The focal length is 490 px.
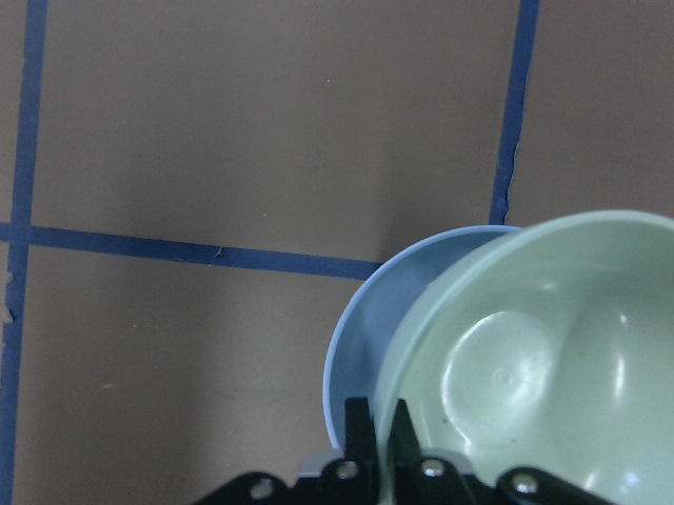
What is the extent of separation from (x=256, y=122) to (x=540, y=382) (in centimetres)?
17.4

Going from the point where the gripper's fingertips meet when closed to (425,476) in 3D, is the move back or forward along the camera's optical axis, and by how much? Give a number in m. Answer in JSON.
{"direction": "back", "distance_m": 0.050}

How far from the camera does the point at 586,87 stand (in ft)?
0.81

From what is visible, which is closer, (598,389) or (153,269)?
(598,389)

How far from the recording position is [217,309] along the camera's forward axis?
0.25 meters

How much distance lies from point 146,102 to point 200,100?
2.6cm

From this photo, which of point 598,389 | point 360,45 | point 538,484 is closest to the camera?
point 538,484

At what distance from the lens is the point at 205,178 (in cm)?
24.6

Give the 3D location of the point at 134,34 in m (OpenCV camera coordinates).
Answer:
(-0.100, -0.107, 0.240)

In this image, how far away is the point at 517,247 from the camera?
0.470ft

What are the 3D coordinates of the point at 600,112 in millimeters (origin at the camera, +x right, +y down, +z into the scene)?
(133, -72, 249)

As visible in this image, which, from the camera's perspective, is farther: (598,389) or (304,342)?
(304,342)

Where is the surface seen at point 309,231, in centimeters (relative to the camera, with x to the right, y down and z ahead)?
(-1.5, -1.1, 25.0)

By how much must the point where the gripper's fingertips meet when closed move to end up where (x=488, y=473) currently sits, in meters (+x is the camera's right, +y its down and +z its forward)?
(0.045, 0.026, 0.025)

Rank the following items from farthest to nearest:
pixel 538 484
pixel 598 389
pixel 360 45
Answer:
pixel 360 45, pixel 598 389, pixel 538 484

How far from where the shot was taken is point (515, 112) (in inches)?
9.76

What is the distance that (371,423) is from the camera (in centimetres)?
14.1

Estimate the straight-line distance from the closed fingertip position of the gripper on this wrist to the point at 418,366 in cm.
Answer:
2.6

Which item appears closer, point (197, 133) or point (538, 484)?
point (538, 484)

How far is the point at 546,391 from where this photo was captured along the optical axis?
17.5cm

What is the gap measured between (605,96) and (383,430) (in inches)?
8.27

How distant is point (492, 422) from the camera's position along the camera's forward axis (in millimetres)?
180

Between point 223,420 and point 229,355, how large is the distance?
0.115 feet

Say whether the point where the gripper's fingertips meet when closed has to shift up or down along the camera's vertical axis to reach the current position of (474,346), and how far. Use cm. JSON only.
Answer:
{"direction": "up", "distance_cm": 2.4}

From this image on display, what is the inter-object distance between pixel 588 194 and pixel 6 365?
12.27 inches

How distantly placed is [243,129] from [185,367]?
0.411 ft

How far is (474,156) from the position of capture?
0.25 metres
